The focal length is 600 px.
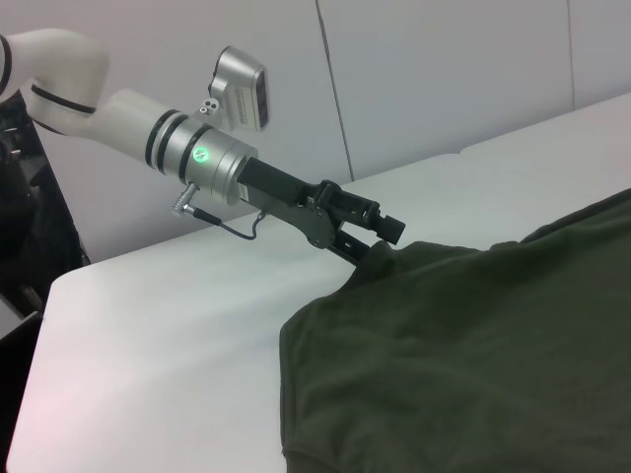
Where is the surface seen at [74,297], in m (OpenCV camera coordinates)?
(-0.291, 0.070, 0.711)

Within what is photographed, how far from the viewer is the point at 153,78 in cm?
78.5

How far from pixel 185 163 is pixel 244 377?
0.636 feet

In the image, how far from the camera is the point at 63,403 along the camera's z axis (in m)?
0.511

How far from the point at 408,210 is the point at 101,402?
0.412 metres

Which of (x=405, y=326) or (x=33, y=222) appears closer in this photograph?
(x=405, y=326)

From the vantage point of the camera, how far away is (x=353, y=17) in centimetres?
83.0

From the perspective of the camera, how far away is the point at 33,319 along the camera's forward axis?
666mm

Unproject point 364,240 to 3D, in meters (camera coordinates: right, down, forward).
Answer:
(0.050, 0.003, 0.682)

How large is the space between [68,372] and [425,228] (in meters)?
0.395

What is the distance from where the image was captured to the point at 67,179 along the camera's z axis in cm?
80.5

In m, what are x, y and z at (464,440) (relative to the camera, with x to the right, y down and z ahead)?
(0.087, 0.123, 0.365)

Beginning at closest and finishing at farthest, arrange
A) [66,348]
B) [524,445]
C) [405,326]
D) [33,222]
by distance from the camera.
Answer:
[524,445]
[405,326]
[66,348]
[33,222]

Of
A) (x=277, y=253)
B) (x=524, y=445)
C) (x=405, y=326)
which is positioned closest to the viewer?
(x=524, y=445)

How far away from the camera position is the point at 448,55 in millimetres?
891

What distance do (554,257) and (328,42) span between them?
0.455 meters

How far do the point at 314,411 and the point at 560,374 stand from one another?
0.170 m

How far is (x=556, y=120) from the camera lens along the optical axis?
37.25 inches

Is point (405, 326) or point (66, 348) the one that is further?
point (66, 348)

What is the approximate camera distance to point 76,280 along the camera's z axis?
0.759 meters

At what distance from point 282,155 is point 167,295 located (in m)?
0.299

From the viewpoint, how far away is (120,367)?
544mm

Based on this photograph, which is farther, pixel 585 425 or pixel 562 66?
pixel 562 66
